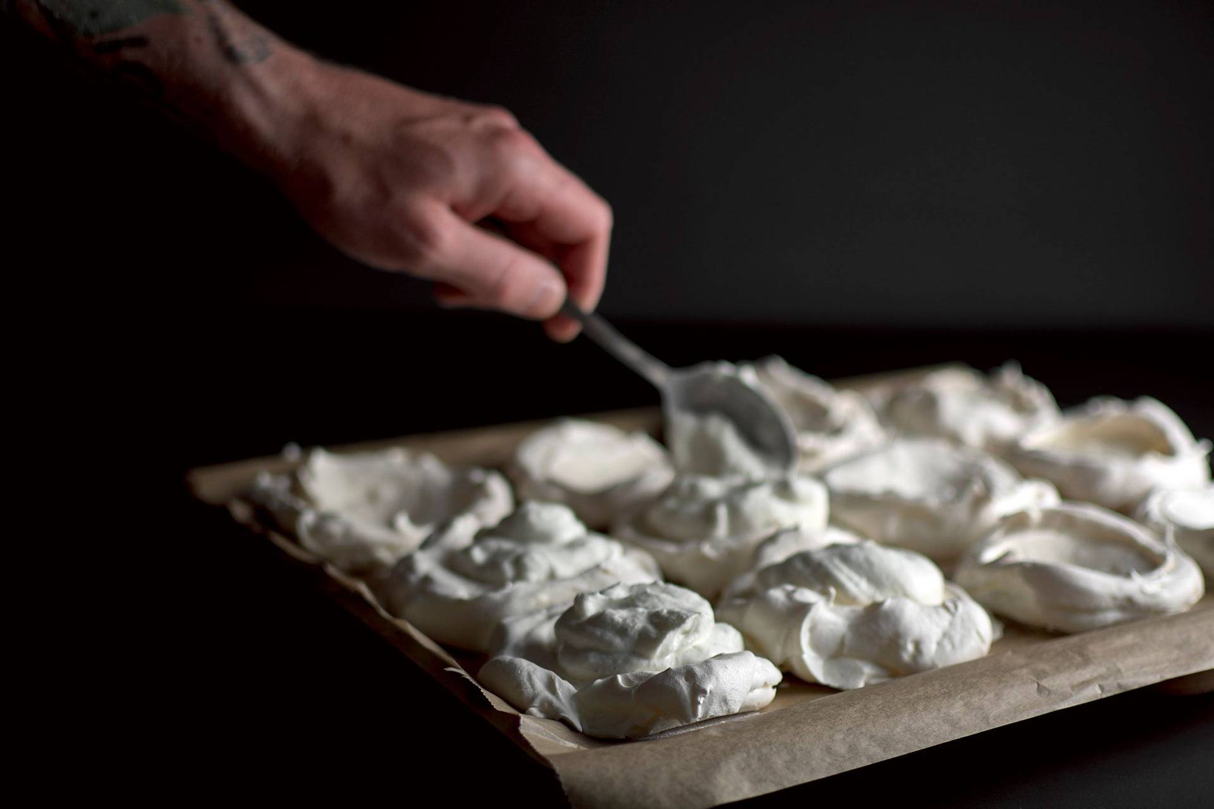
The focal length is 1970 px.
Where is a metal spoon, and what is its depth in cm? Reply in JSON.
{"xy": [702, 393], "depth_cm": 77.8}
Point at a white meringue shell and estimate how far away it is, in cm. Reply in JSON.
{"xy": [1077, 570], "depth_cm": 63.1}
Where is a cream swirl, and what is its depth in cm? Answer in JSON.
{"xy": [637, 666], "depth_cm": 58.1}
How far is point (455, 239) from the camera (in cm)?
67.2
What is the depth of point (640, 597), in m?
0.603
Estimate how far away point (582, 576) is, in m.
0.646
